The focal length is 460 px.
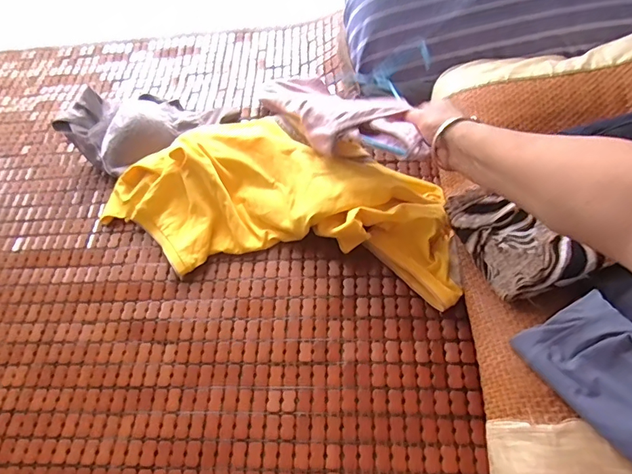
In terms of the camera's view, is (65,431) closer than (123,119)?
Yes

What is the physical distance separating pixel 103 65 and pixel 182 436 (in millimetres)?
767

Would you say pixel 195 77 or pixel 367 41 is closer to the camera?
pixel 367 41

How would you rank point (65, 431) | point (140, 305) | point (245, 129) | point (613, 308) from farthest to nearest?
1. point (245, 129)
2. point (140, 305)
3. point (65, 431)
4. point (613, 308)

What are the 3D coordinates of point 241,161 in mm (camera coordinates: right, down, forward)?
(-112, -112, 678)

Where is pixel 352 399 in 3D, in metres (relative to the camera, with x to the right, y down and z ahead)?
(0.043, 0.191, 0.542)

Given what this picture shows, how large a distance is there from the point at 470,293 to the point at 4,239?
696 millimetres

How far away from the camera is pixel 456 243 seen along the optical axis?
60.9 centimetres

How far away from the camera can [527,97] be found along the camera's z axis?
2.153 feet

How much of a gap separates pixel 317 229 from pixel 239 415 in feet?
0.858

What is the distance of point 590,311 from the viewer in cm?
47.9

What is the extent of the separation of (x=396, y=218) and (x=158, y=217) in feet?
1.150

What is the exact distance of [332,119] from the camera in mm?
627

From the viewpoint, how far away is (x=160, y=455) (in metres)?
0.514

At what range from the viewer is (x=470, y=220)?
0.565m

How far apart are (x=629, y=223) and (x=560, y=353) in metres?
0.189

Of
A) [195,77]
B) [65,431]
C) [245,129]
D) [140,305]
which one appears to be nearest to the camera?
[65,431]

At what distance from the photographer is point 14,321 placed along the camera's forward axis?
61.5 centimetres

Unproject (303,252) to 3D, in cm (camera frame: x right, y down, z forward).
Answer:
(-1.8, 2.2, 65.2)

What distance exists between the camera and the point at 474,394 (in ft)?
1.766

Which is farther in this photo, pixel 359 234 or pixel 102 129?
pixel 102 129

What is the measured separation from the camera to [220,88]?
0.859 metres

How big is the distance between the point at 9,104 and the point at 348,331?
0.810m
